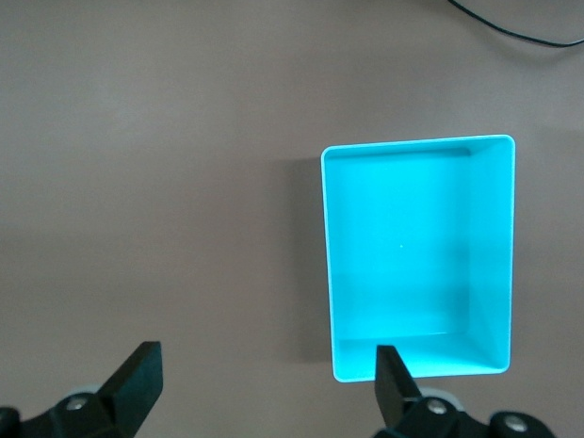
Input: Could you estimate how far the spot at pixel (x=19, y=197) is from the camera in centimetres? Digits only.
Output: 58.0
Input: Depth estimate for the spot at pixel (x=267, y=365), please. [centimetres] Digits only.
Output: 61.2
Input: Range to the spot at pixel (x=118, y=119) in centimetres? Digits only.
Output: 55.7
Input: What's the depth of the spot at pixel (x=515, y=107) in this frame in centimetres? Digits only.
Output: 53.9
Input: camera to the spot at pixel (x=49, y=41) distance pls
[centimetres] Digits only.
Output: 54.3
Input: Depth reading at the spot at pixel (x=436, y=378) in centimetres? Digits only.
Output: 60.7
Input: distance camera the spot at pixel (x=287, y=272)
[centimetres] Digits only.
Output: 58.7
